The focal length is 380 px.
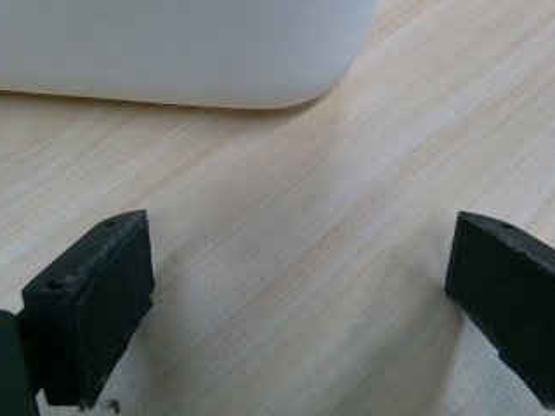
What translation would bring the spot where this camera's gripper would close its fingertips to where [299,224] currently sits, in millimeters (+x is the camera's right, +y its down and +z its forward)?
(0, -1, 4)

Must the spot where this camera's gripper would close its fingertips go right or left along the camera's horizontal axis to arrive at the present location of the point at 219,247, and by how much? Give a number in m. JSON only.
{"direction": "left", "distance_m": 0.025}

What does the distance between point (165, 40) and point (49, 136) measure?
0.056 m

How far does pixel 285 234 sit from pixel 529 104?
10.5 cm

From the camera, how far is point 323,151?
129 mm

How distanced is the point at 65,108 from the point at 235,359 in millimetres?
109

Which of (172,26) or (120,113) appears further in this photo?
(120,113)

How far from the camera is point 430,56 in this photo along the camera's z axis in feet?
0.493

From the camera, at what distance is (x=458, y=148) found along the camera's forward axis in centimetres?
13.0

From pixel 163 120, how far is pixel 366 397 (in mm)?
109

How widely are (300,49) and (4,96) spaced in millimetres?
113

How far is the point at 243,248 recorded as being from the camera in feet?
0.370

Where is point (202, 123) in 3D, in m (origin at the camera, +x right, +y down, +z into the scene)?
(-0.027, -0.030, 0.133)

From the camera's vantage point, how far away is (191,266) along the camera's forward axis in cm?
11.0

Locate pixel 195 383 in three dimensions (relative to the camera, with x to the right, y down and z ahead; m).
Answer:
(-0.021, 0.045, 0.096)

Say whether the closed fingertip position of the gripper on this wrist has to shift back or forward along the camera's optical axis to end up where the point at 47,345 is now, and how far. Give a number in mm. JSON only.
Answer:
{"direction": "back", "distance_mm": 52}

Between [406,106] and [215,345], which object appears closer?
[215,345]

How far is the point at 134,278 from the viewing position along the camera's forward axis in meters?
0.082

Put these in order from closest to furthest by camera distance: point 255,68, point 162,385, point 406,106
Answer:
point 162,385
point 255,68
point 406,106

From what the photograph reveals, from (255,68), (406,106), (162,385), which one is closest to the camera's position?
(162,385)

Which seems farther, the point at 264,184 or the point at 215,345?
the point at 264,184

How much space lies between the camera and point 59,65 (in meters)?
0.122

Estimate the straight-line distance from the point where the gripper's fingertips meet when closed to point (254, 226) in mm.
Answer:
15

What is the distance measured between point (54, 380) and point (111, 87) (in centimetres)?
9.7

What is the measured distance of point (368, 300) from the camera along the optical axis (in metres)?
0.107

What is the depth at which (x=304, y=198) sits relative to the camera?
0.396ft

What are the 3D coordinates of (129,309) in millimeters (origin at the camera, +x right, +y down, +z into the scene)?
(-32, 22, 79)
